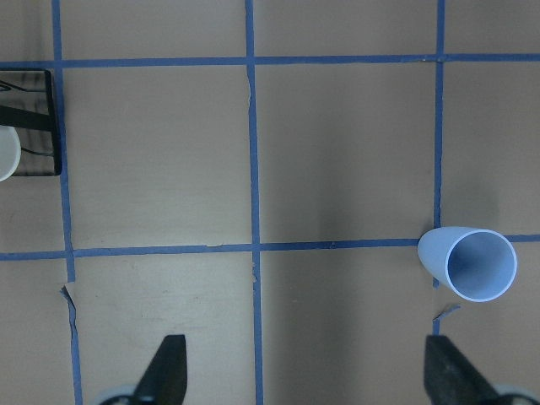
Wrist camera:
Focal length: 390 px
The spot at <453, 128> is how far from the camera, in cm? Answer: 51.2 cm
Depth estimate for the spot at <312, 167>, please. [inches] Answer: 20.1 in
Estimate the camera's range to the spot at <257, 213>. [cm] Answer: 51.2 cm
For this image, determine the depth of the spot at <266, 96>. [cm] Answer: 50.0 cm
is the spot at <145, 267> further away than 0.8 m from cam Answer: No
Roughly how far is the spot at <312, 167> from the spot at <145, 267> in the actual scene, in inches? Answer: 10.0 in
